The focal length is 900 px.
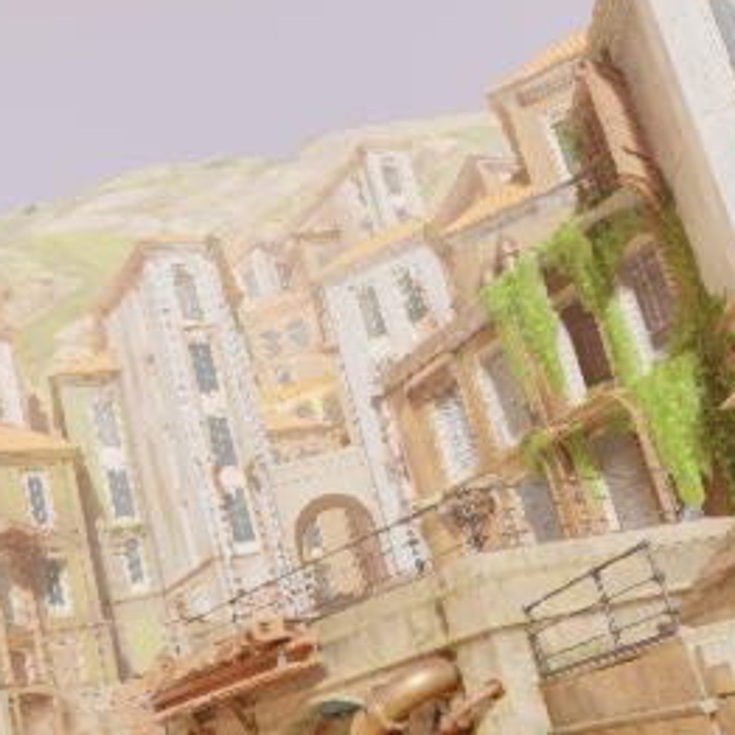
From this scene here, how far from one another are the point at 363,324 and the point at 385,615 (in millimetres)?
33621

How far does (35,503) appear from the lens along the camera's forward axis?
1629 inches

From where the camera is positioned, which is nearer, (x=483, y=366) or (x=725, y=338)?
(x=725, y=338)

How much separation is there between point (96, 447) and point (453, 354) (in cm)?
2559

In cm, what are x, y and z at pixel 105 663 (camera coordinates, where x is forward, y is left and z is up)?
(3848, 1159, -1315)

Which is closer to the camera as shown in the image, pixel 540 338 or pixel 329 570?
pixel 540 338

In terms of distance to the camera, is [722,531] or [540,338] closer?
[722,531]

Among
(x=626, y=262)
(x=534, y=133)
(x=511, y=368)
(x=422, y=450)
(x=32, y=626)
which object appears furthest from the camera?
(x=32, y=626)

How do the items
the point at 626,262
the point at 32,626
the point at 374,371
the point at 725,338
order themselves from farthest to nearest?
the point at 374,371, the point at 32,626, the point at 626,262, the point at 725,338

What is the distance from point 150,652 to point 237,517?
809cm

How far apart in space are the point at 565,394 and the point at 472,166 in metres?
19.0

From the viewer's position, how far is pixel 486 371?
27.2 m

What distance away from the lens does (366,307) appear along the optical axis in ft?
153

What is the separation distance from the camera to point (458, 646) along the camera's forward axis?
11856 millimetres

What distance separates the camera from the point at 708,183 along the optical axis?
19.8 meters

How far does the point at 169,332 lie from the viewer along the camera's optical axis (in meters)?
44.6

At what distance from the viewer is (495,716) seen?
37.0 feet

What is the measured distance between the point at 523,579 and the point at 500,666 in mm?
1356

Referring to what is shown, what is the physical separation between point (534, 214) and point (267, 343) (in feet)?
141

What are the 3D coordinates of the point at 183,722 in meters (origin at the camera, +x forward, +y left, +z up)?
(15.55, 3.35, -6.46)

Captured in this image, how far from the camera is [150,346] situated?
46222 millimetres

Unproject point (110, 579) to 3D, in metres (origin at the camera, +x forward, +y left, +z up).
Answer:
(43.58, 12.57, -10.55)

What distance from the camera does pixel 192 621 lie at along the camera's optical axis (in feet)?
54.1
